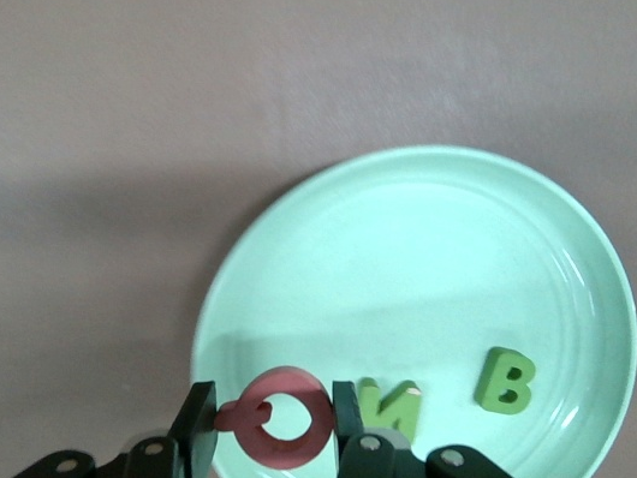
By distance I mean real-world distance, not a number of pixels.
the spot at pixel 490,354 → the spot at pixel 298,333 length: 0.094 m.
distance between the spot at pixel 81,317 and the spot at pixel 525,100: 0.226 m.
distance camera to the spot at pixel 298,333: 0.215 m.
straight-line distance the spot at pixel 627,115 to the spot at pixel 58,112: 0.256 m.
the spot at pixel 58,112 depth: 0.194 m.
